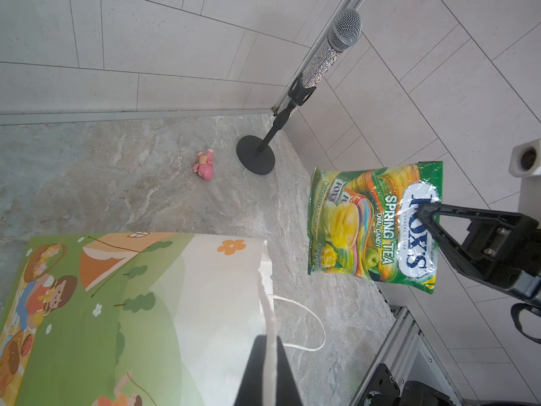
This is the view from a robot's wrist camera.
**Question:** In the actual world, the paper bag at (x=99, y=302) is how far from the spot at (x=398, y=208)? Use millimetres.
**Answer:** Approximately 304 millimetres.

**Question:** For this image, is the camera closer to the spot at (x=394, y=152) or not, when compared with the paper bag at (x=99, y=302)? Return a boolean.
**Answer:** False

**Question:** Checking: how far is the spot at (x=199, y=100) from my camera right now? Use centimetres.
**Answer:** 61.0 centimetres, roughly.

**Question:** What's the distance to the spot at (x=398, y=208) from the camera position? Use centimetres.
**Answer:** 24.8 centimetres from the camera.

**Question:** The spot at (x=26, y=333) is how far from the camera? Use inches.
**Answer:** The spot at (x=26, y=333) sits about 7.8 inches away.

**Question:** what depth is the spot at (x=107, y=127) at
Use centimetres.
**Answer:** I'd estimate 44.8 centimetres.

